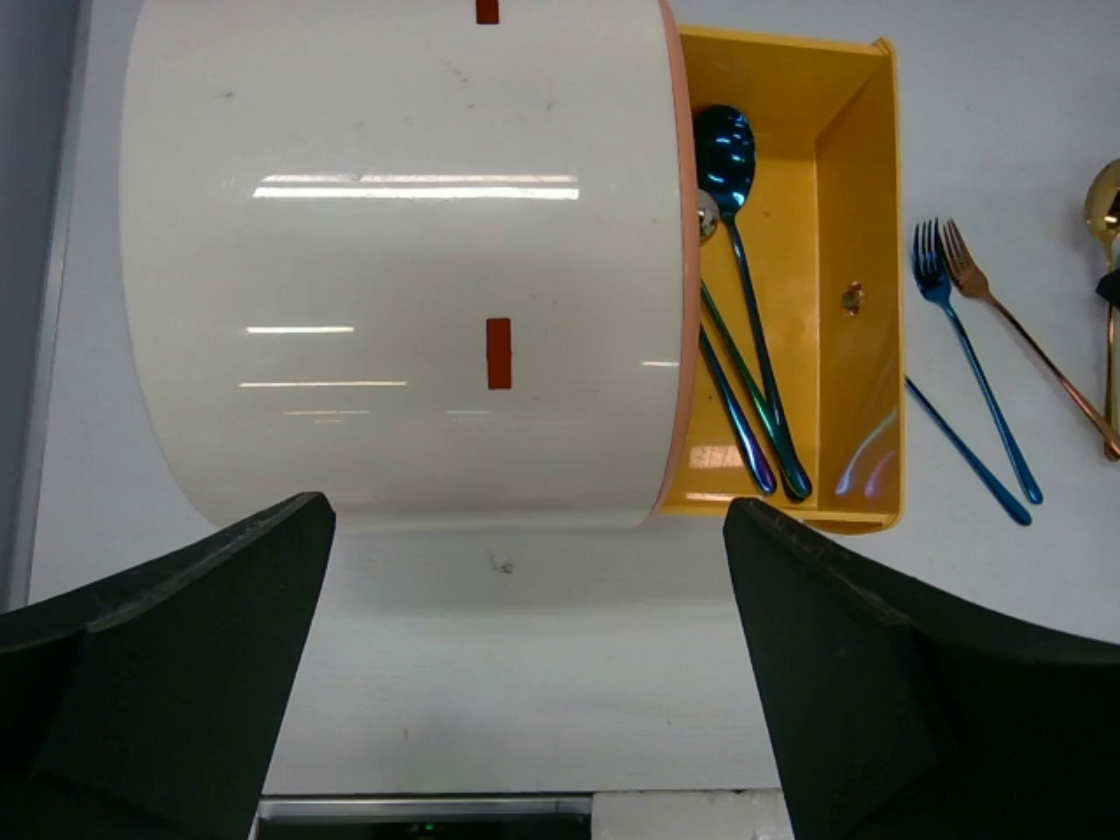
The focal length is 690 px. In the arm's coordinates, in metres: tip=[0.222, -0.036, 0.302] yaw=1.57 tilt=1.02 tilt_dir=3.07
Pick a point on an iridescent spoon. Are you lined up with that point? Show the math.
Iridescent spoon: at (735, 403)
Going straight down, the gripper lands at: (505, 514)
Error right in the image ≈ 0.122 m
Error up in the image ≈ 0.058 m
Image right, in the arm's axes = (cos(yaw), sin(yaw)) = (cos(1.57), sin(1.57)) = (0.001, 1.000)
Image up, in the arm's axes = (-sin(yaw), cos(yaw)) = (-1.000, 0.001)
Move = error right × image right + error up × image up = 0.122 × (0.001, 1.000) + 0.058 × (-1.000, 0.001) = (-0.058, 0.122) m
Goal = tip + move = (0.222, -0.036) + (-0.058, 0.122) = (0.164, 0.086) m
Distance to move = √((-0.058)² + 0.122²) = 0.135 m
Lined up (within 0.02 m)? 0.135 ≥ 0.02, so no
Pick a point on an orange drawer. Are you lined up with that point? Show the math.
Orange drawer: at (858, 263)
Going straight down, the gripper lands at: (505, 514)
Error right in the image ≈ 0.173 m
Error up in the image ≈ 0.123 m
Image right, in the arm's axes = (cos(yaw), sin(yaw)) = (cos(1.57), sin(1.57)) = (0.001, 1.000)
Image up, in the arm's axes = (-sin(yaw), cos(yaw)) = (-1.000, 0.001)
Move = error right × image right + error up × image up = 0.173 × (0.001, 1.000) + 0.123 × (-1.000, 0.001) = (-0.123, 0.173) m
Goal = tip + move = (0.222, -0.036) + (-0.123, 0.173) = (0.099, 0.137) m
Distance to move = √((-0.123)² + 0.173²) = 0.212 m
Lined up (within 0.02 m)? 0.212 ≥ 0.02, so no
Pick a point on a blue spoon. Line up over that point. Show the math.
Blue spoon: at (727, 147)
Going straight down, the gripper lands at: (505, 514)
Error right in the image ≈ 0.113 m
Error up in the image ≈ 0.186 m
Image right, in the arm's axes = (cos(yaw), sin(yaw)) = (cos(1.57), sin(1.57)) = (0.001, 1.000)
Image up, in the arm's axes = (-sin(yaw), cos(yaw)) = (-1.000, 0.001)
Move = error right × image right + error up × image up = 0.113 × (0.001, 1.000) + 0.186 × (-1.000, 0.001) = (-0.186, 0.113) m
Goal = tip + move = (0.222, -0.036) + (-0.186, 0.113) = (0.036, 0.077) m
Distance to move = √((-0.186)² + 0.113²) = 0.218 m
Lined up before the move (within 0.02 m)? 0.218 ≥ 0.02, so no
